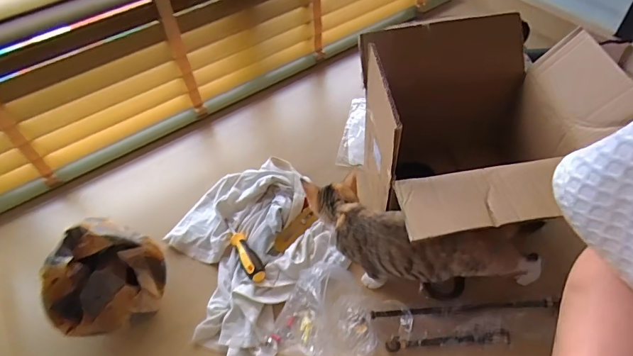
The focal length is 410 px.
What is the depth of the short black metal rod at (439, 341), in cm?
64.0
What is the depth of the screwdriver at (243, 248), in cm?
74.1
